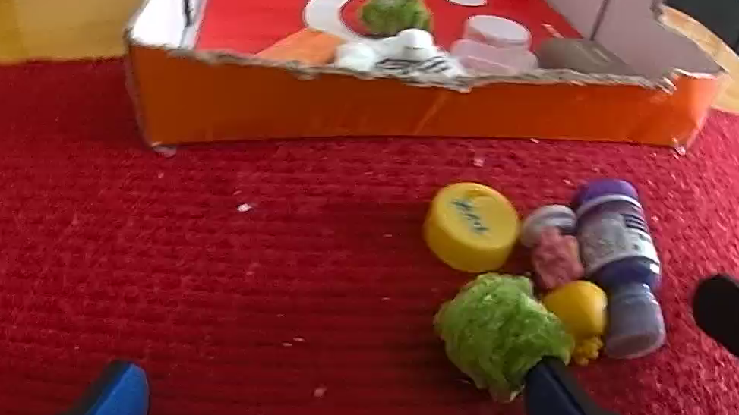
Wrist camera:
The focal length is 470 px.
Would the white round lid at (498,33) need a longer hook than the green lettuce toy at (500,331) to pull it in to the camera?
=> yes
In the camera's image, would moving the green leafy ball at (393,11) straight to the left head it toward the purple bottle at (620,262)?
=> no
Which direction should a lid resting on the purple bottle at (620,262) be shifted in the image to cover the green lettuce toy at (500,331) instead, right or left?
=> left
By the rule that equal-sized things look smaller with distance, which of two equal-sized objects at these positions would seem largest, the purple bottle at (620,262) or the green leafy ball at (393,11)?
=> the purple bottle
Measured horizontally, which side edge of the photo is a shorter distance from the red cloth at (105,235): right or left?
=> left
